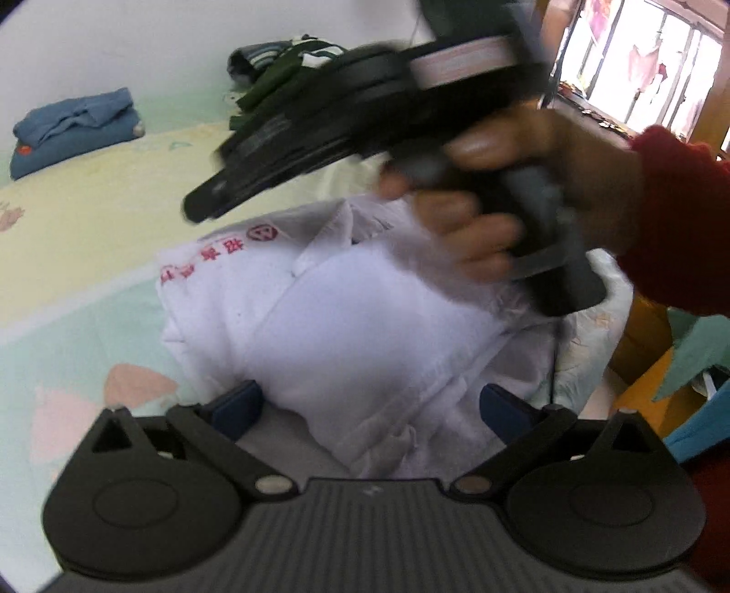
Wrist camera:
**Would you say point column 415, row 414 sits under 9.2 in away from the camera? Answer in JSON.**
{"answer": true}

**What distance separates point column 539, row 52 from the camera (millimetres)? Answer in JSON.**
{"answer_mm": 81}

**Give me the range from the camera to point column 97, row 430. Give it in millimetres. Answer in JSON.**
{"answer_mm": 62}

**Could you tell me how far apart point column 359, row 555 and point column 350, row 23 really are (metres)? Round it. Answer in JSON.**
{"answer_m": 0.96}

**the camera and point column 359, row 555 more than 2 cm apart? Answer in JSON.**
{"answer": true}

